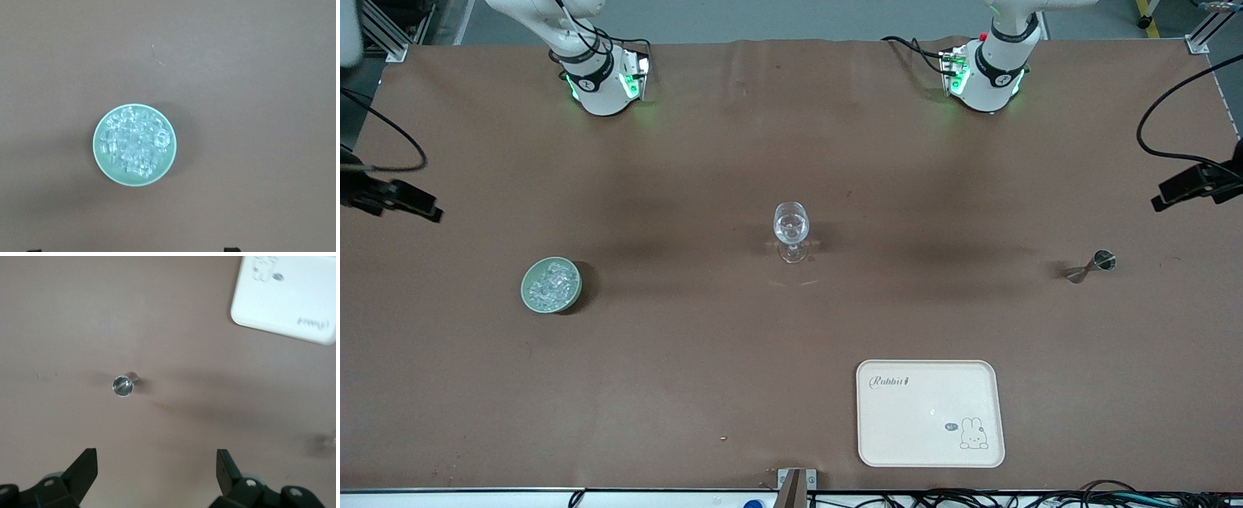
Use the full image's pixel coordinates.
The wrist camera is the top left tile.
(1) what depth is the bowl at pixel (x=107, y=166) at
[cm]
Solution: 50.5 centimetres from the camera.
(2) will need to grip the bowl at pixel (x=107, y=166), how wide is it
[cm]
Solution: About 13.6 centimetres, judging by the image.
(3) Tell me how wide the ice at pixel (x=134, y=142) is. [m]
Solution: roughly 0.107 metres
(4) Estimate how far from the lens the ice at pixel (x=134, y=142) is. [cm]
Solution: Looks like 50.8 centimetres.
